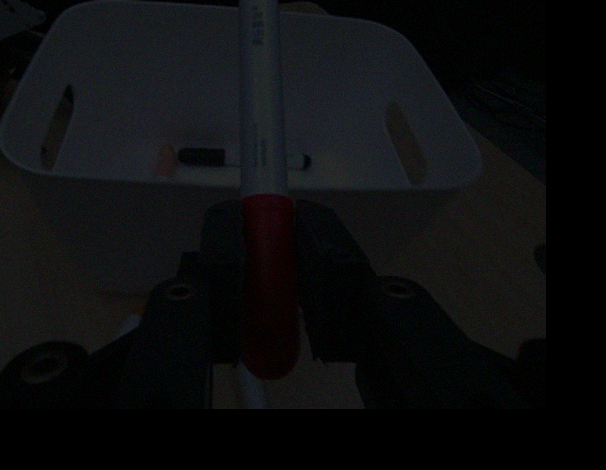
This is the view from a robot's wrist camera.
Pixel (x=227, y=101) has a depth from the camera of 347 millimeters.
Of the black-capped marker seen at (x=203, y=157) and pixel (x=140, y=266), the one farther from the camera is the black-capped marker seen at (x=203, y=157).
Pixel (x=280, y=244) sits 98 millimeters from the camera.
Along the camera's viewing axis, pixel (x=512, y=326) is 327 millimeters out.
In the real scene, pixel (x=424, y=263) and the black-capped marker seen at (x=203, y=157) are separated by 228 millimeters, point to point.
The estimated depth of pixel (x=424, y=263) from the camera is 350 millimeters.
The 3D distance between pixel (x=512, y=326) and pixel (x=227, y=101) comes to 312 millimeters.
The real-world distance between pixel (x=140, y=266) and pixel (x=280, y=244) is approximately 167 millimeters.
